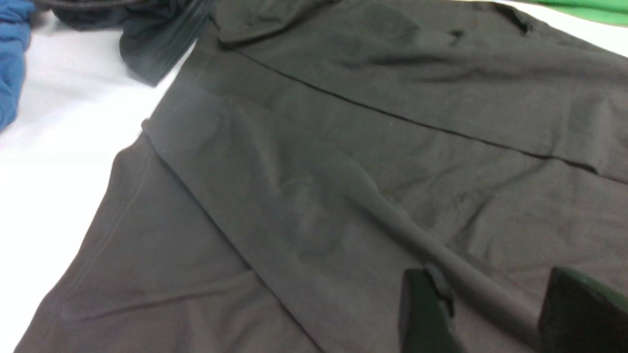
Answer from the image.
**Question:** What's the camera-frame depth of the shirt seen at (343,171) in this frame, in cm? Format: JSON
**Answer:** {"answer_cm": 43}

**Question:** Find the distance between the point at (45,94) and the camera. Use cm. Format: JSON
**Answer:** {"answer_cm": 57}

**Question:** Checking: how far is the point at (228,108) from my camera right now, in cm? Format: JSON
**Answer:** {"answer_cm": 49}

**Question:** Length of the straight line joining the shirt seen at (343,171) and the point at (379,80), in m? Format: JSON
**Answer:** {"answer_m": 0.12}

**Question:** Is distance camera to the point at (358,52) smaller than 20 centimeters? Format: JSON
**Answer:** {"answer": false}

